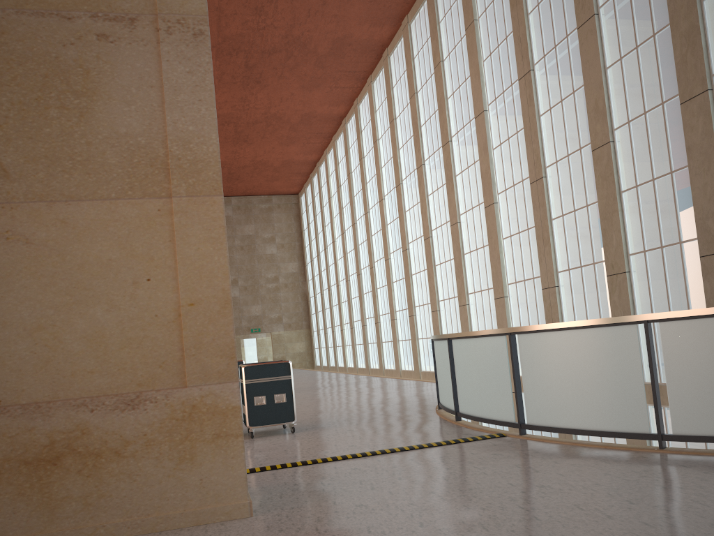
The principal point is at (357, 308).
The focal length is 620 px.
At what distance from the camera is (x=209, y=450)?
6.61 metres

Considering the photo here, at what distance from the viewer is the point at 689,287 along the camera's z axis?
565 inches

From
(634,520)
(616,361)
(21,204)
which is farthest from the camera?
(616,361)

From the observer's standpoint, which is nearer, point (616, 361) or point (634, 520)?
point (634, 520)

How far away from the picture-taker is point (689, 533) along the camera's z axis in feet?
16.0

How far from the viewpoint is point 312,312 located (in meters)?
60.6

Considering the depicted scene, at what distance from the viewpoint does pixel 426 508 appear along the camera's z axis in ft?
20.7

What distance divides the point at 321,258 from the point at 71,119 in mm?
48200

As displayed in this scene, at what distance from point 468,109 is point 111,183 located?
20452 mm

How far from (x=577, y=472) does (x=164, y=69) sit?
6.56m

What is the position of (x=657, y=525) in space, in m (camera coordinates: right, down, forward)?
(2.50, 1.81, 5.15)

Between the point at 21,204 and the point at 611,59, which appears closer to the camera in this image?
the point at 21,204

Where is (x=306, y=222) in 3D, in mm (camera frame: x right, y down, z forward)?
(-4927, -8326, 60133)

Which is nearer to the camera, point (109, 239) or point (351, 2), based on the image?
point (109, 239)

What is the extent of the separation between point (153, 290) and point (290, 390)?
6.71 metres

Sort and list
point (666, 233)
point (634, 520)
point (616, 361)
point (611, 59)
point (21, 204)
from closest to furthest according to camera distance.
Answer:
1. point (634, 520)
2. point (21, 204)
3. point (616, 361)
4. point (666, 233)
5. point (611, 59)

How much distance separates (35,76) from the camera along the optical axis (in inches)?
256

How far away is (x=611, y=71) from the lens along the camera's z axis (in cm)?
1633

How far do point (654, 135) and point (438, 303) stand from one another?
14934 millimetres

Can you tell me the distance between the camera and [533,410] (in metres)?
9.70

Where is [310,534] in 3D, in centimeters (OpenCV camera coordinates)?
(-44, 213, 580)

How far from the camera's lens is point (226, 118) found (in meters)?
40.7

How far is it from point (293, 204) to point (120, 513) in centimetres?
5743
